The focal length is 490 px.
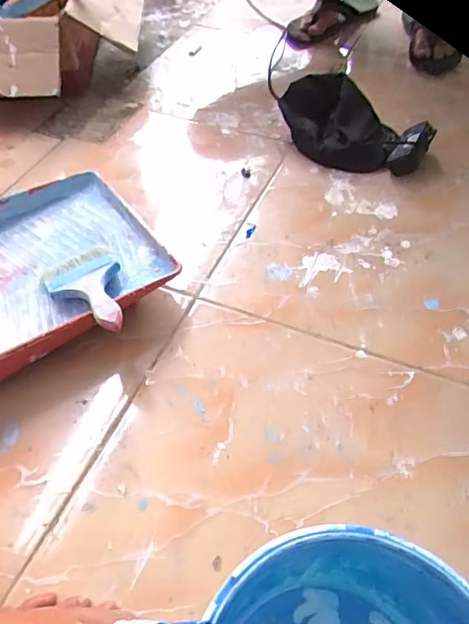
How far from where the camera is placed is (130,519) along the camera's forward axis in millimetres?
492

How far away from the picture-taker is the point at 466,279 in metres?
0.665

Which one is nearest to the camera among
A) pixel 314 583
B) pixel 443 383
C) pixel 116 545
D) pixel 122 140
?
pixel 314 583

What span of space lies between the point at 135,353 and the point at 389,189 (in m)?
0.497

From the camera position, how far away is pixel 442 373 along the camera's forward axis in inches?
23.22

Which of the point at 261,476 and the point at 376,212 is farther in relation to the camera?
the point at 376,212

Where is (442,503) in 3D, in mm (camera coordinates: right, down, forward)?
(212, 195, 500)

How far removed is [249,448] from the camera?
533mm

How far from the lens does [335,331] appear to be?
2.065ft

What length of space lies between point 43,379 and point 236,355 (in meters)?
0.240

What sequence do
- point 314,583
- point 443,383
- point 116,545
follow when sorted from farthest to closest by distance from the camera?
point 443,383
point 116,545
point 314,583

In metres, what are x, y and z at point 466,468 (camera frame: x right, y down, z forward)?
(0.244, 0.165, 0.516)

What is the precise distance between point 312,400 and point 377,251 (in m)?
0.269

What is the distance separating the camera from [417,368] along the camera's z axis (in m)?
0.594

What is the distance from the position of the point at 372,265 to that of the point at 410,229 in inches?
3.93

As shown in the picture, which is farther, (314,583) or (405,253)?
(405,253)

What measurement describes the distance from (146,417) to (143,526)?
0.121 m

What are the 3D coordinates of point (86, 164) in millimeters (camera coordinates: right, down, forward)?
(-271, -269, 894)

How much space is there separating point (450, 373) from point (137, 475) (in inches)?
15.05

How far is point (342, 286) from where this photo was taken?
679 millimetres

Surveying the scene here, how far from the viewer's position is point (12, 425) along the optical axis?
56.1cm

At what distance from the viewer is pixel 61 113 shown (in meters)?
0.951

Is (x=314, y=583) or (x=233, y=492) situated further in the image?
(x=233, y=492)
